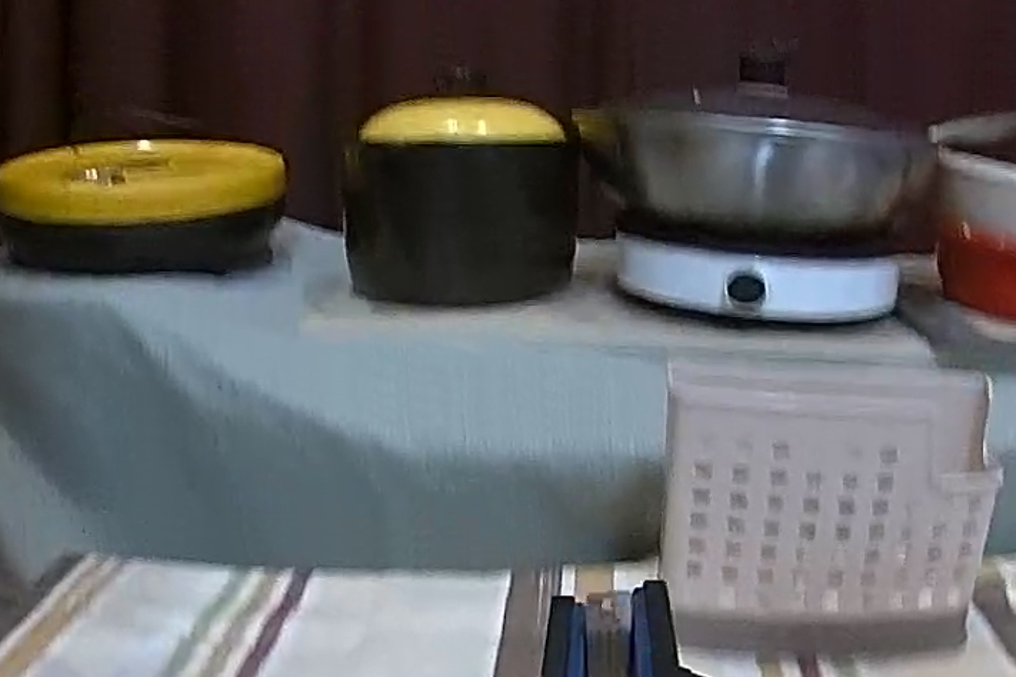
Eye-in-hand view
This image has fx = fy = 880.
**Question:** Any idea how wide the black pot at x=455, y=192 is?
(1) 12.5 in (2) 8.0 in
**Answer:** 2

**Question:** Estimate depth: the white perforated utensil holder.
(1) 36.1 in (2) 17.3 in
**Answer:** 2

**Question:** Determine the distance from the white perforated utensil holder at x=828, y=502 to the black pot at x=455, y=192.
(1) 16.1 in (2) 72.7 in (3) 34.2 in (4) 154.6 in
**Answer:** 1

